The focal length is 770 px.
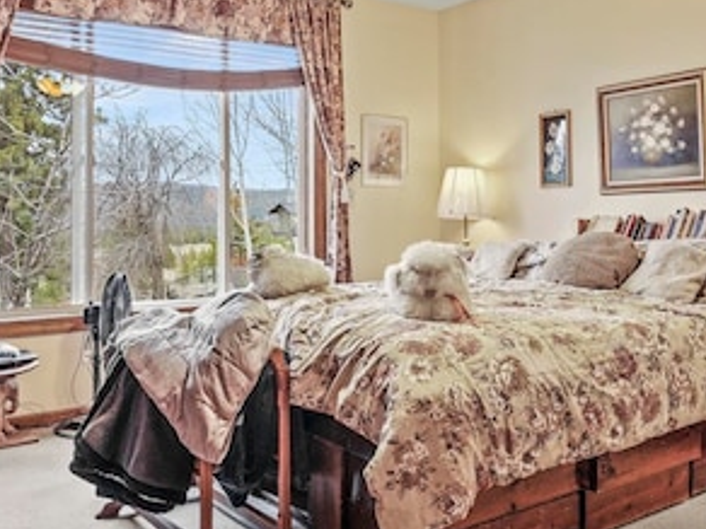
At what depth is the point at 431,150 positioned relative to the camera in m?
6.11

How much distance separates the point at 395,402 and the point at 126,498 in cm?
105

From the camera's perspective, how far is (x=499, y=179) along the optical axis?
5641 millimetres

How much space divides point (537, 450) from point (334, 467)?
2.37ft

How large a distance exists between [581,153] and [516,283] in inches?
52.0

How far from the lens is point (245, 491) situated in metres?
3.09

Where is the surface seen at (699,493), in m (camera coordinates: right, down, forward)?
(1.48, 0.97, 3.24)

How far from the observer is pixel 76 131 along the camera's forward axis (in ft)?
15.5

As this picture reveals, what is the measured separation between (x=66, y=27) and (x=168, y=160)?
3.23 feet

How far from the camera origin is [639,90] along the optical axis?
4.59 m

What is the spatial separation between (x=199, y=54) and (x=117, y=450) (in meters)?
3.09

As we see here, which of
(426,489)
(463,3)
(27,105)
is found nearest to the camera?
(426,489)

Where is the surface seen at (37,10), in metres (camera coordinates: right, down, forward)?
(-1.77, -1.44, 4.42)

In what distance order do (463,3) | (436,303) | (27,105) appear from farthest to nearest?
(463,3) > (27,105) > (436,303)

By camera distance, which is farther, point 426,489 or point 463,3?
point 463,3

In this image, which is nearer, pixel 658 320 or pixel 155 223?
pixel 658 320

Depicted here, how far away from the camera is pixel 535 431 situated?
2.51 meters

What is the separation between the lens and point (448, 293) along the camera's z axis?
9.19ft

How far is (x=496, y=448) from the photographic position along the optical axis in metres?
2.41

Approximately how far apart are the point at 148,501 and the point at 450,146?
4070 mm

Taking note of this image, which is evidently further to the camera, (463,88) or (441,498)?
(463,88)

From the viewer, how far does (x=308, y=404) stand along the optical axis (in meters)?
2.73

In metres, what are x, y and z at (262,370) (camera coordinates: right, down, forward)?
(-0.31, 0.37, 2.74)
